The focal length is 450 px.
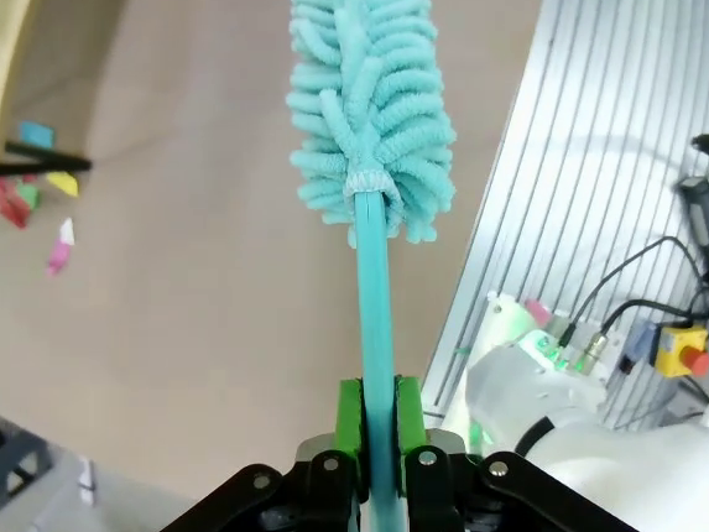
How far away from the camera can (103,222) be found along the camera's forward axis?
1.376 feet

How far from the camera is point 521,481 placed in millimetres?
90

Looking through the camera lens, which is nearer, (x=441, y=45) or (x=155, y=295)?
(x=441, y=45)

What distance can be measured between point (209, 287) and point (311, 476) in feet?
1.21

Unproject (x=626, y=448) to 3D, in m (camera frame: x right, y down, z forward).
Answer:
(0.229, 0.152, 0.308)

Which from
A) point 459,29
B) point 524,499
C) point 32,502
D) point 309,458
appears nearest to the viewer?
point 524,499

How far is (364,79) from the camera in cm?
13.4

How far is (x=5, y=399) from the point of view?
46.4 cm

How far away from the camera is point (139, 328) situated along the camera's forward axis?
445mm

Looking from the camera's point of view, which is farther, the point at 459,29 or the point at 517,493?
the point at 459,29

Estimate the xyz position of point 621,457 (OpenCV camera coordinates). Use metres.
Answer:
(0.223, 0.157, 0.304)

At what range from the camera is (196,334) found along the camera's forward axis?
44.7cm

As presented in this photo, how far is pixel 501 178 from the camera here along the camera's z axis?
555 millimetres

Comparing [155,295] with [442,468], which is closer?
[442,468]

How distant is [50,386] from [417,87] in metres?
0.56

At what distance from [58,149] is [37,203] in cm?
6.7

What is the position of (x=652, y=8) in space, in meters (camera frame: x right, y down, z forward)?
(0.458, -0.400, 0.499)

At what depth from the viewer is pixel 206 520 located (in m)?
0.08

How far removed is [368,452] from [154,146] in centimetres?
38.6

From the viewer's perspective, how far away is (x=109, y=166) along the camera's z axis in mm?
407

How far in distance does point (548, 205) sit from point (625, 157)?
0.15 metres

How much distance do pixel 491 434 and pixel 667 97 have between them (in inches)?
21.85

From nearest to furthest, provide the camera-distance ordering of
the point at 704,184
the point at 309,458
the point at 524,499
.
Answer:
the point at 524,499, the point at 309,458, the point at 704,184
